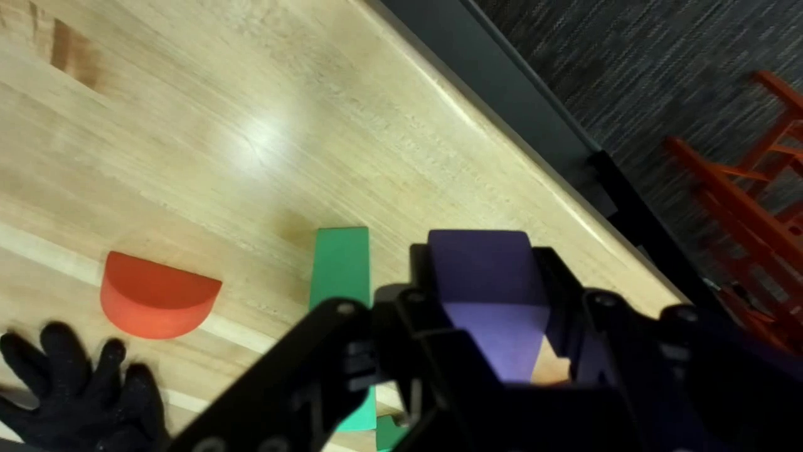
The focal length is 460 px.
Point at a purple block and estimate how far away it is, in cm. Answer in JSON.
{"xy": [495, 333], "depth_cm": 15.1}
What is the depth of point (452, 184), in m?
0.31
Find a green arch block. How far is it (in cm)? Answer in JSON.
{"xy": [341, 267], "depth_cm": 29.8}
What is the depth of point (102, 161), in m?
0.28
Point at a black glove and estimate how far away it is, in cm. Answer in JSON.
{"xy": [82, 388], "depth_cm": 40.7}
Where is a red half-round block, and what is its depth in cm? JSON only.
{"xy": [159, 302], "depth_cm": 32.0}
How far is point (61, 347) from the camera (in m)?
0.38
